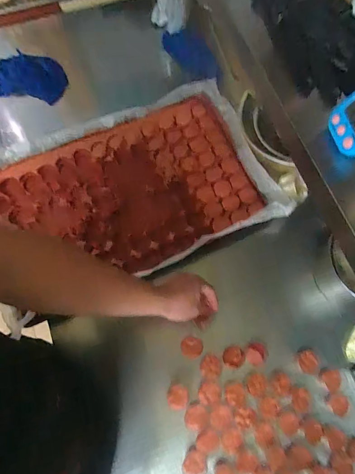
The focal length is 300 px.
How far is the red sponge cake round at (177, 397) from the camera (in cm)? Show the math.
Edges: (177, 383), (177, 410)
True span: about 5.2 cm
Span in the image = 410 - 383 = 27 px
Depth = focal length * true span / span in the image = 300 * 5.2 / 27 = 57.8 cm
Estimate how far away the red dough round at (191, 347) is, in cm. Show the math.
Edges: (180, 347), (203, 347)
True span: about 4.6 cm
Span in the image = 203 - 180 = 23 px
Depth = focal length * true span / span in the image = 300 * 4.6 / 23 = 60.0 cm
